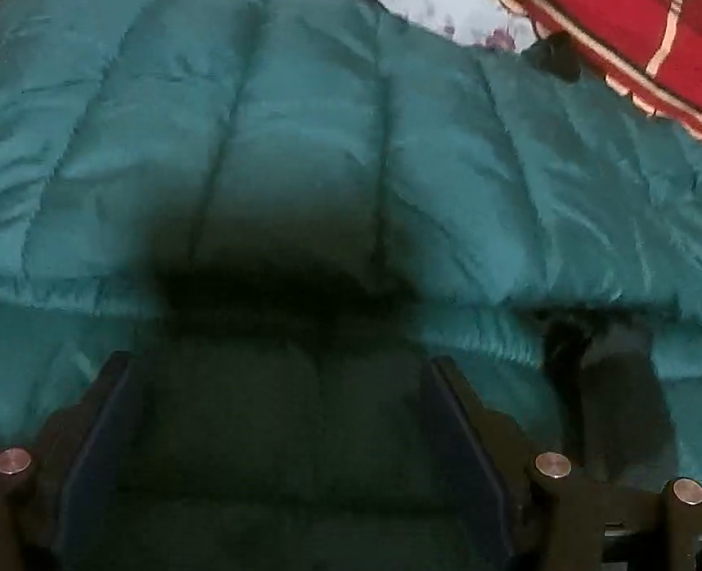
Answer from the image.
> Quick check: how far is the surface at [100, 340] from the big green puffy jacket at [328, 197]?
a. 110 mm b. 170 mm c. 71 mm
c
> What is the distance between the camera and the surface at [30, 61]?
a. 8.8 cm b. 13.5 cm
b
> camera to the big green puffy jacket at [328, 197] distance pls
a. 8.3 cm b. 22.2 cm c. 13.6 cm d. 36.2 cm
c
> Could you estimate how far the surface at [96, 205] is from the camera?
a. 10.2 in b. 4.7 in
b
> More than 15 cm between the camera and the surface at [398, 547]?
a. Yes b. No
b
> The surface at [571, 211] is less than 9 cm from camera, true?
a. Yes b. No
b
